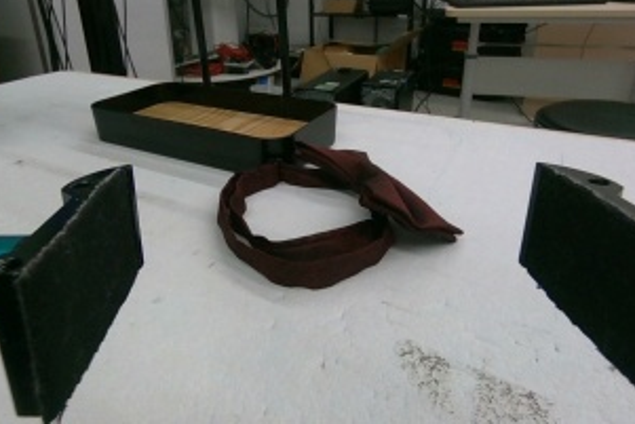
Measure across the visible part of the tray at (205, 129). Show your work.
True size ≈ 21.4 cm
Edges: (91, 104), (333, 145)
Size in pixels = √((333 − 91)² + (145 − 104)²) = 245 px
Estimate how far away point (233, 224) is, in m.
0.241
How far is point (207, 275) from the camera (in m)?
0.219
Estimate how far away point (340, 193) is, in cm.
29.1
